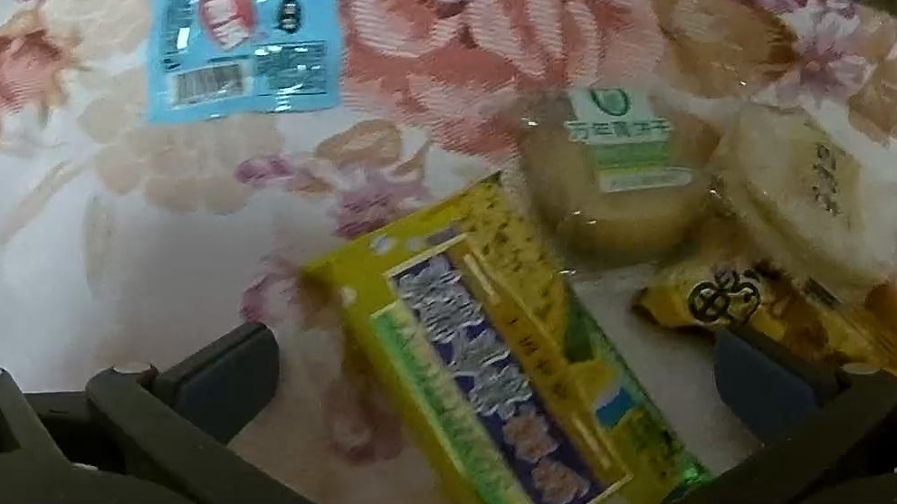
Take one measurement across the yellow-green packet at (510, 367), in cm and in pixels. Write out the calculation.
Real span: about 5.1 cm
Edges: (412, 434), (588, 316)
Span in the image = sqrt((588 - 412)^2 + (434 - 316)^2) = 212 px
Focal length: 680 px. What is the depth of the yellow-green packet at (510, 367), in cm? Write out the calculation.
Distance = focal length * real span / span in the image = 680 * 5.1 / 212 = 16.4 cm
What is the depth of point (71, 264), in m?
0.152
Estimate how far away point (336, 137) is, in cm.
20.3
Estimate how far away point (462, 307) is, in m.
0.161
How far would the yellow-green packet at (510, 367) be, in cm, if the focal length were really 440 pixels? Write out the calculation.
Distance = focal length * real span / span in the image = 440 * 5.1 / 212 = 10.6 cm
